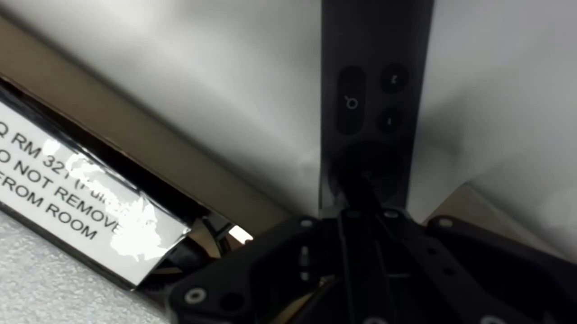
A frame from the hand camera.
From the camera's point of view, is pixel (x=146, y=232) or pixel (x=250, y=194) farther away?
A. pixel (x=250, y=194)
B. pixel (x=146, y=232)
A. pixel (x=250, y=194)
how far away is pixel (x=487, y=63) from the camera in this shot
A. 32 mm
B. 54 mm
C. 90 mm
D. 151 mm
D. 151 mm
Please determine how far apart pixel (x=332, y=15) and pixel (x=146, y=232) are.
A. 263 mm
B. 121 mm
C. 55 mm
D. 575 mm
B. 121 mm
In this picture, how far from the camera is pixel (x=280, y=119)?
A. 287 mm
B. 51 mm
C. 161 mm
D. 91 mm
C. 161 mm
Need depth of pixel (x=332, y=15) from the camera.
A. 293 mm
B. 139 mm
C. 66 mm
B. 139 mm
What's the camera's distance to pixel (x=391, y=189)?
A. 171 mm
B. 270 mm
A. 171 mm
Depth reading at pixel (x=537, y=69)?
A. 153 mm
B. 237 mm
A. 153 mm
